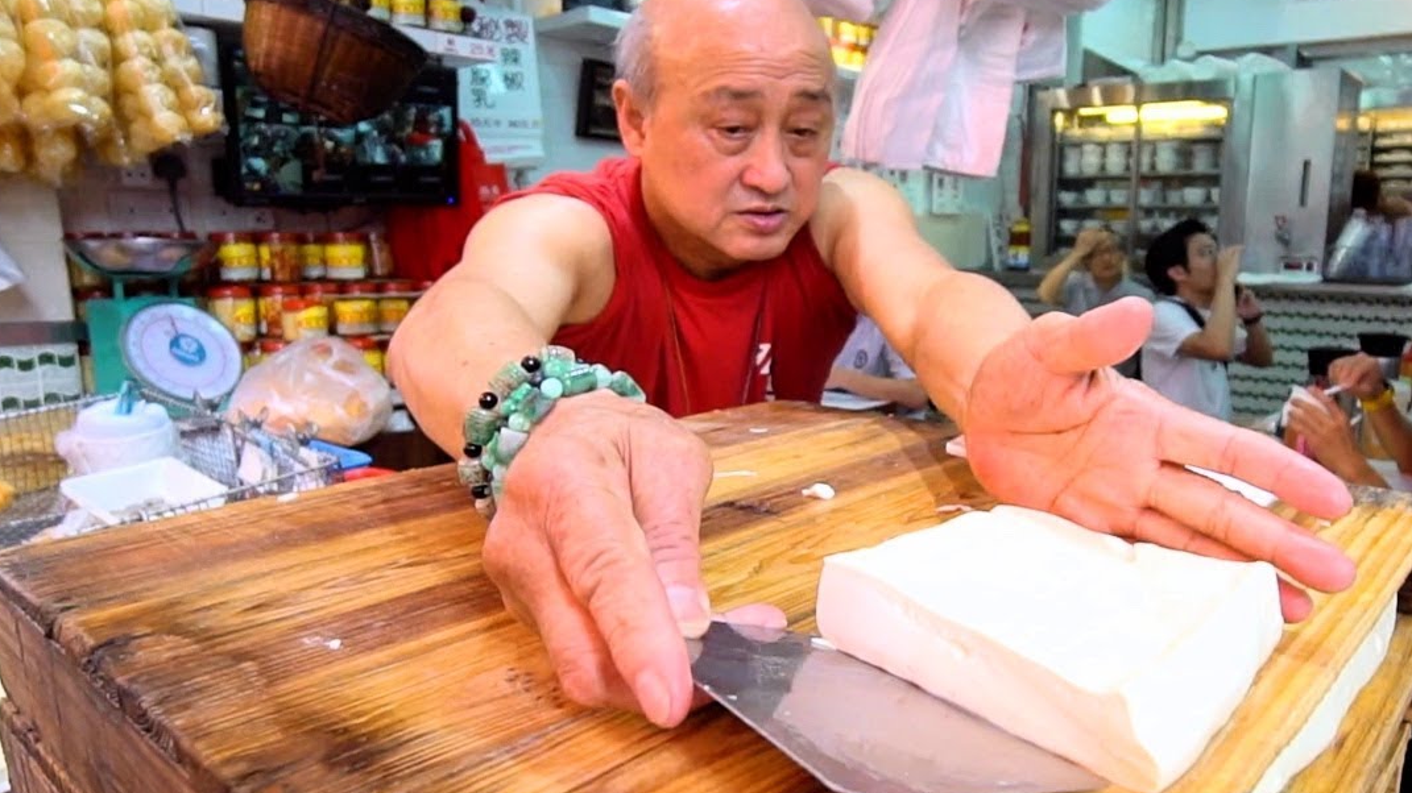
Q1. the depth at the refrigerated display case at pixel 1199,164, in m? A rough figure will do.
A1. The refrigerated display case at pixel 1199,164 sits about 3.78 m away.

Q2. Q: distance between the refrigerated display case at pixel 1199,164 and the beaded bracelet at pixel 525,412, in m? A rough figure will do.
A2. 3.67 m or so.

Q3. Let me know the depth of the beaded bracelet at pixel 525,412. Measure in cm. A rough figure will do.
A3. Maybe 55 cm.

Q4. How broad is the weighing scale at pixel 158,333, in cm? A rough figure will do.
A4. Best guess: 22 cm.

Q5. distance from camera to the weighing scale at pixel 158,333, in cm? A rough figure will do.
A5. Roughly 148 cm from the viewpoint.

